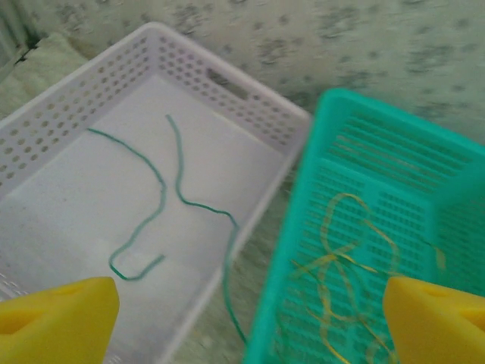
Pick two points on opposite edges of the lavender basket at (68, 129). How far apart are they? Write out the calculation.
Actual span ~ 25.6 cm
Edges: (9, 115), (235, 255)
Span in the image = sqrt((235 - 9)**2 + (255 - 115)**2) = 266 px
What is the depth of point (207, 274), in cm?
33.4
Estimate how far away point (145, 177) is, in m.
0.371
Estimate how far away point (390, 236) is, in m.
0.409
